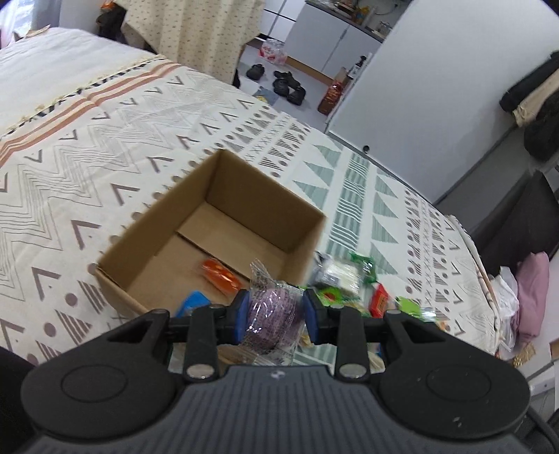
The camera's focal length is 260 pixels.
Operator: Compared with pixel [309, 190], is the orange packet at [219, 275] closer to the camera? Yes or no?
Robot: Yes
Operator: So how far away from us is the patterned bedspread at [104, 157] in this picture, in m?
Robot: 0.324 m
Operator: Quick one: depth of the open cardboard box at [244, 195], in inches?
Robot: 12.3 in
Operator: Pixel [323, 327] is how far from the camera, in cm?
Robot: 9.7 cm
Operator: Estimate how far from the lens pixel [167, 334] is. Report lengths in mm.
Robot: 85 mm
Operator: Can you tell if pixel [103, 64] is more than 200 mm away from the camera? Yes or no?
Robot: Yes
